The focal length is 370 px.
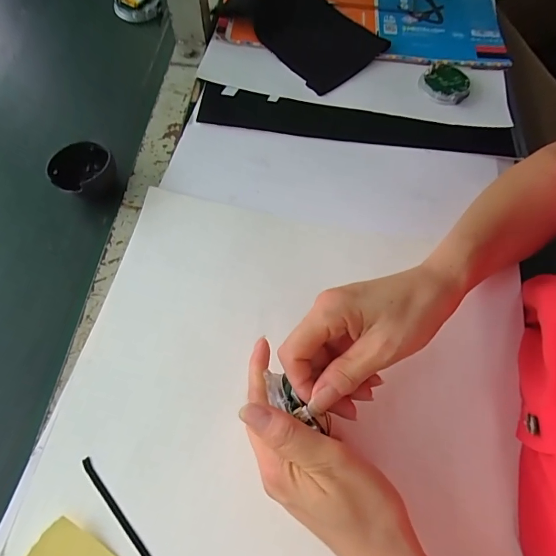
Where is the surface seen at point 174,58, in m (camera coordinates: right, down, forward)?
(-0.132, -0.280, 0.478)

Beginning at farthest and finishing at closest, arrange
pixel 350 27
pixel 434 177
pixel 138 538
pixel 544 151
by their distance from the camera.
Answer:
pixel 350 27 > pixel 434 177 > pixel 544 151 > pixel 138 538

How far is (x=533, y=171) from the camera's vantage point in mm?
339

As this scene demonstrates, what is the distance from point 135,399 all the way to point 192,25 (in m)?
0.444

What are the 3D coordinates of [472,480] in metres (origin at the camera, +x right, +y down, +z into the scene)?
(0.151, 0.157, 0.291)

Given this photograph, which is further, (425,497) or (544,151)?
(544,151)

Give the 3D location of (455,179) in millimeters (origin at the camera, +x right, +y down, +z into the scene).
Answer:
(204, -113, 430)

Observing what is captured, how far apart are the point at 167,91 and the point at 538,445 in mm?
495

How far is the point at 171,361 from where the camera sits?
331 millimetres

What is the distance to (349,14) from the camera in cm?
51.6

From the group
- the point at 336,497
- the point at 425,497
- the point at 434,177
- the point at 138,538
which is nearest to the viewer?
the point at 336,497

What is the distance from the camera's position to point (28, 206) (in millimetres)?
375

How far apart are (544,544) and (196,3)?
600 mm

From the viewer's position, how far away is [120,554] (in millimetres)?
255

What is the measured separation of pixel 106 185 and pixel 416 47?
42.4 centimetres

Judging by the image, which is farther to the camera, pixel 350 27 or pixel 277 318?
pixel 350 27

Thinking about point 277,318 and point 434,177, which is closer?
point 277,318

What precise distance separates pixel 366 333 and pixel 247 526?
0.176 meters

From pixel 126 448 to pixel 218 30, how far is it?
48.7cm

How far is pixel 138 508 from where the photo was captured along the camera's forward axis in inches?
10.66

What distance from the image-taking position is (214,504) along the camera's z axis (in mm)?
286

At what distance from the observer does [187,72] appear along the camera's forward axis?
0.468 meters

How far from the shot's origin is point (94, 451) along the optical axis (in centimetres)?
28.2
